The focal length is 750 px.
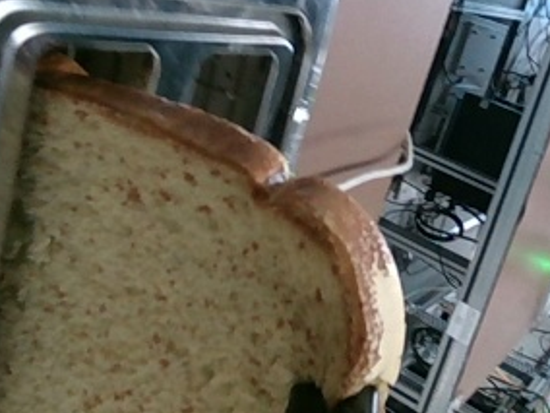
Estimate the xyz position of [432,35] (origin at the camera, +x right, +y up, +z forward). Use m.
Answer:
(0.156, 0.169, 0.722)

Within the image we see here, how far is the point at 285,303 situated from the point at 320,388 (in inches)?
0.74

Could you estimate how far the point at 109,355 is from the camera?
19.2 cm

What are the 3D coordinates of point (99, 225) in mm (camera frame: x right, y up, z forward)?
(-40, -4, 181)

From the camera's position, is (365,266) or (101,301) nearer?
(365,266)

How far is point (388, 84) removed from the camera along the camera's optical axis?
69.1 centimetres

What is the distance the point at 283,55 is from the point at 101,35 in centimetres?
7.5

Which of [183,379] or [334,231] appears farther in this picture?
[183,379]

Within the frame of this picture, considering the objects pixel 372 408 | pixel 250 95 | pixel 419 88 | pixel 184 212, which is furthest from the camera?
pixel 419 88

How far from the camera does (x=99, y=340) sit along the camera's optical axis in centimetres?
19.2

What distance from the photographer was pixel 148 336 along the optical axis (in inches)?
7.31

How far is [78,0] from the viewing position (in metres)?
0.166

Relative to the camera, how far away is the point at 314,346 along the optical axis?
0.513 ft

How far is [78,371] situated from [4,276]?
29mm

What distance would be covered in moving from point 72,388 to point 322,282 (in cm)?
8.2

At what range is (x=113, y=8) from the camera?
0.570ft

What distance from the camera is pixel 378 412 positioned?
15.1 centimetres

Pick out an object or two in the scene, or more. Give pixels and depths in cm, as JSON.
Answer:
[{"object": "tan speckled bread", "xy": [155, 305], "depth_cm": 18.2}]
